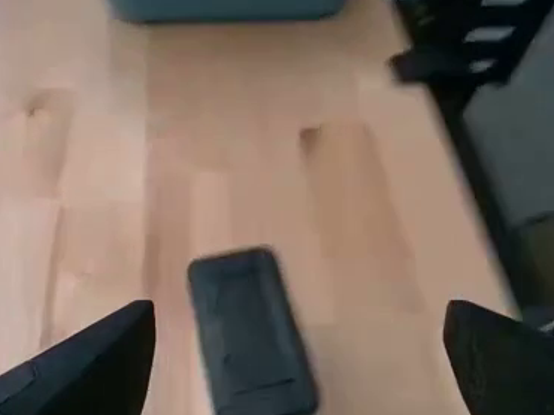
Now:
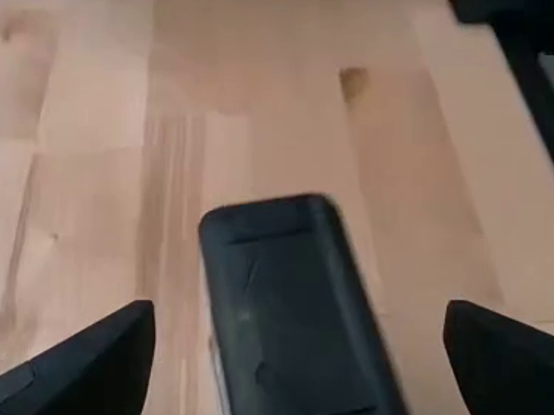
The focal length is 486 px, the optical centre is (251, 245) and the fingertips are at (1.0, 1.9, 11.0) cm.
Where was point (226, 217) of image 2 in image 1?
[204, 264]
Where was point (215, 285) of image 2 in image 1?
[197, 311]
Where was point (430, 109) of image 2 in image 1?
[371, 160]
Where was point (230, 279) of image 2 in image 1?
[208, 305]
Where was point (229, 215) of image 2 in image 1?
[206, 263]
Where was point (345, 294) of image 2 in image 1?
[278, 310]
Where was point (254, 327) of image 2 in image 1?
[221, 334]
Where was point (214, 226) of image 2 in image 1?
[197, 271]
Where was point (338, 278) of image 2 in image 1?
[274, 300]
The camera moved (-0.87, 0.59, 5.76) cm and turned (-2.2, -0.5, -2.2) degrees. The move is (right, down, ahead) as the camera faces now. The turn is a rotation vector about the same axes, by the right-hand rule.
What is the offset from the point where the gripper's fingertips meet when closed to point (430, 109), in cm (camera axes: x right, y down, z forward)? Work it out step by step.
Match in image 1: (371, 160)
Lens distortion: small
Without the rotation = (371, 160) rotated by (2.2, 0.5, 2.2) degrees = (380, 145)
Parallax in x = 380 - 430 = -50 px
Pixels from centre = 380 - 251 = 129 px
Depth = (focal length * move right - pixels from centre * move ahead) / parallax = (486 * (-0.87) - 129 * 5.76) / (-50) = (-422.82 - 743.04) / (-50) = -1165.86 / (-50) = 23.3 cm
Right of the camera = (x - centre x) * depth / focal length = (430 - 251) * 23.3 / 486 = 8.6 cm
Down from the camera = (y - centre y) * depth / focal length = (109 - 245) * 23.3 / 486 = -6.5 cm
Offset = (right, down, depth) - fingertips = (8.6, -6.5, 23.3) - (1.0, 1.9, 11.0) = (7.6, -8.4, 12.3) cm
If I closed now, would that point be between the fingertips? no
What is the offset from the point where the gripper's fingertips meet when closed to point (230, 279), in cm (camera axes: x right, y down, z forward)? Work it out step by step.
Match in image 1: (208, 305)
Lens distortion: small, but the point shifts too little to triangulate reliably
Depth by eye: about 9.1 cm
Right of the camera = (x - centre x) * depth / focal length = (230 - 251) * 9.1 / 486 = -0.4 cm
Down from the camera = (y - centre y) * depth / focal length = (279 - 245) * 9.1 / 486 = 0.6 cm
Offset = (right, down, depth) - fingertips = (-0.4, 0.6, 9.1) - (1.0, 1.9, 11.0) = (-1.4, -1.3, -1.9) cm
If I closed now, would that point be between the fingertips? no
